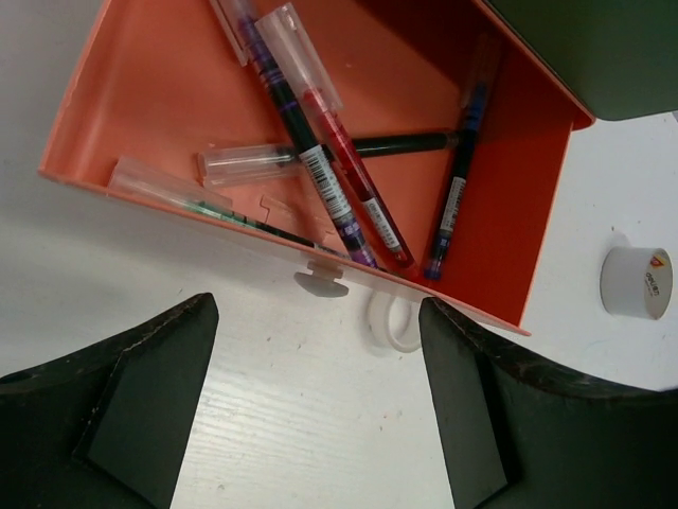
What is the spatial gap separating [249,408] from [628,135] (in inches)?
21.74

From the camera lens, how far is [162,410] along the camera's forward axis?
0.10 m

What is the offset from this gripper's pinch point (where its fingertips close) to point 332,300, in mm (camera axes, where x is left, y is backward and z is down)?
(-6, -139, 12)

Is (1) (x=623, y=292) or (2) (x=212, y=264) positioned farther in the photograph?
(1) (x=623, y=292)

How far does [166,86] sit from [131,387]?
114mm

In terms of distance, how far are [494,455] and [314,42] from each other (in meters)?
0.17

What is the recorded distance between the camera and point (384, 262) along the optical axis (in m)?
0.21

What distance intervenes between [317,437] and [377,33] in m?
0.25

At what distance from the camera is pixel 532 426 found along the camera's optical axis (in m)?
0.07

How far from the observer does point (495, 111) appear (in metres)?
0.22

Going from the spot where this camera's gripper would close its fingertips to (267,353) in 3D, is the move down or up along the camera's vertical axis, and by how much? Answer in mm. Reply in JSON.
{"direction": "down", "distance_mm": 43}

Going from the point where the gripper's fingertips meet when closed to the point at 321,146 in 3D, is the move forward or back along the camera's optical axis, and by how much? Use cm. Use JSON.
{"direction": "forward", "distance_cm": 2.3}

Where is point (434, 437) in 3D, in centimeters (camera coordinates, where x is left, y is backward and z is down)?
(-8.8, -35.1, 15.2)

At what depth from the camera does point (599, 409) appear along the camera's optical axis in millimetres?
50

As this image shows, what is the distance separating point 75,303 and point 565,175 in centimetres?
45.7

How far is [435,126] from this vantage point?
0.731ft

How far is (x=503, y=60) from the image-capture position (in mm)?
228

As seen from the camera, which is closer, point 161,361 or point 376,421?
point 161,361

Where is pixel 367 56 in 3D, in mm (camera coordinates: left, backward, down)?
(-17, -196, -95)

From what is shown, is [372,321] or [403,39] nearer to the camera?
[403,39]

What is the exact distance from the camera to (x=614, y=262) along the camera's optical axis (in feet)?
1.59

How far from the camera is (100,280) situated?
211mm

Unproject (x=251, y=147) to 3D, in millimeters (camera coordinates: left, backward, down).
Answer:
(32, -167, -45)

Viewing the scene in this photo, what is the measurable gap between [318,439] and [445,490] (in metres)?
0.15

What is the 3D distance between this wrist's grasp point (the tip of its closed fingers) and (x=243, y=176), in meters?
0.06

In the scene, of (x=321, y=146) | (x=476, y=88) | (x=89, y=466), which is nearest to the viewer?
(x=89, y=466)

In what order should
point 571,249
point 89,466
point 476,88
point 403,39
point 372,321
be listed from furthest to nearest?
point 571,249 → point 372,321 → point 476,88 → point 403,39 → point 89,466
